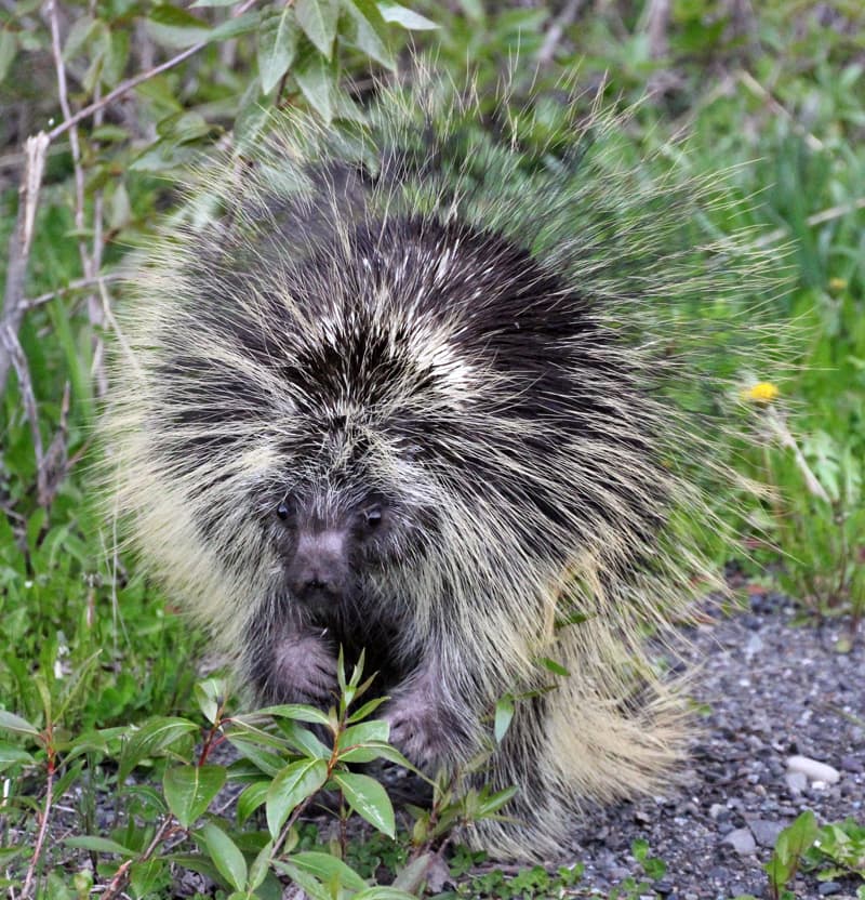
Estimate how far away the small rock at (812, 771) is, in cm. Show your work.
Endpoints: (785, 760), (839, 779)
Physical span ≈ 11.6 cm
Span in pixels = √((839 - 785)² + (779 - 760)²) = 57 px
Focal length ≈ 1360 px
Distance from the camera = focal length · physical span / span in pixels = 1360 · 11.6 / 57 = 276.8 cm
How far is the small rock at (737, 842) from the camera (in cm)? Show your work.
Endpoints: (722, 842), (755, 842)
Physical span ≈ 6.2 cm
Span in pixels = 755 - 722 = 33 px
Distance from the camera = focal length · physical span / span in pixels = 1360 · 6.2 / 33 = 255.5 cm
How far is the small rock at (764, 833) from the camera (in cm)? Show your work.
Endpoints: (747, 824), (786, 824)
Physical span ≈ 7.4 cm
Span in pixels = 786 - 747 = 39 px
Distance from the camera = focal length · physical span / span in pixels = 1360 · 7.4 / 39 = 258.1 cm
